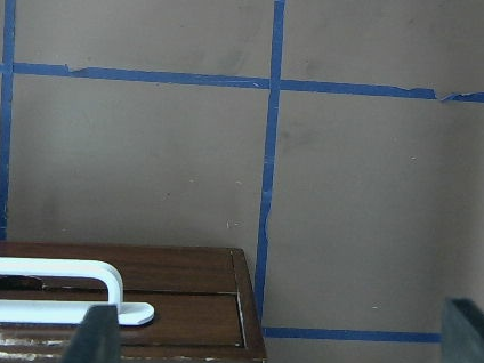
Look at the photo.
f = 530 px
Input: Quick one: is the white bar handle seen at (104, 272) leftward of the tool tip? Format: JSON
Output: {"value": true}
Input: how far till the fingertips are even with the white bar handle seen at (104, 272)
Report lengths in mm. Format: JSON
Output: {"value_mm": 185}
